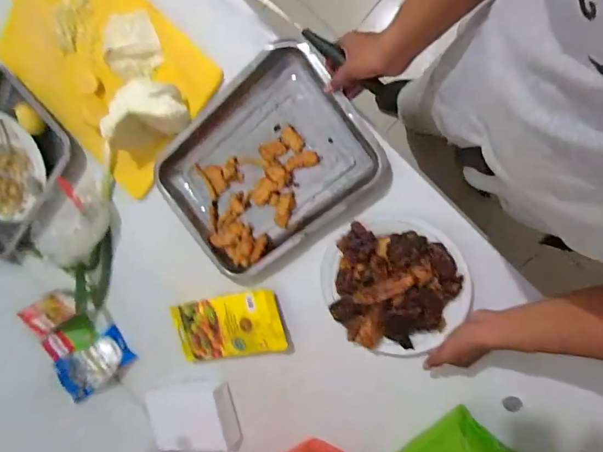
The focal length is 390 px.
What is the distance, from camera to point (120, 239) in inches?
32.07

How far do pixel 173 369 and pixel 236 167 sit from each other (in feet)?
1.40

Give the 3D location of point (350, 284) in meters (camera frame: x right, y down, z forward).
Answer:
(0.075, 0.090, 0.606)

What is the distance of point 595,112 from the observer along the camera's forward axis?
0.21 metres

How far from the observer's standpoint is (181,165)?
26.68 inches

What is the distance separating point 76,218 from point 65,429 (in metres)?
0.41

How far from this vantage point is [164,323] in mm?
817

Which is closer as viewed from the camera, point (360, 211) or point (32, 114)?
point (360, 211)

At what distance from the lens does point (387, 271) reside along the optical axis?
1.865ft

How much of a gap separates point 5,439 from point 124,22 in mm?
765

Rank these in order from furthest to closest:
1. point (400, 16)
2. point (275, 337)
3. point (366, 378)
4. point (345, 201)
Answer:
point (366, 378), point (275, 337), point (345, 201), point (400, 16)

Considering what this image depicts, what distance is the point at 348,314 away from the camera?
62.5cm

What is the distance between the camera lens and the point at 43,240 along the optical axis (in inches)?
28.26

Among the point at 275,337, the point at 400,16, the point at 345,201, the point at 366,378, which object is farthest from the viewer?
the point at 366,378

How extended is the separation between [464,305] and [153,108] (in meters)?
0.54

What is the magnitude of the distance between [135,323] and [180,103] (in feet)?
1.51

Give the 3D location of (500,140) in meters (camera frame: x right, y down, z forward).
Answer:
(0.162, -0.070, 0.319)

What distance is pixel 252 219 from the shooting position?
0.68 meters

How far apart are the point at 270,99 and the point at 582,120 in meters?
0.48

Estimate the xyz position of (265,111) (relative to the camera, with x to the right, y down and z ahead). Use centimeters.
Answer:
(-5.9, -18.5, 63.5)

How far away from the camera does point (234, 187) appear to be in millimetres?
678

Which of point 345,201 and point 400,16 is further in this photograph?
point 345,201

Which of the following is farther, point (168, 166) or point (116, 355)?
point (116, 355)
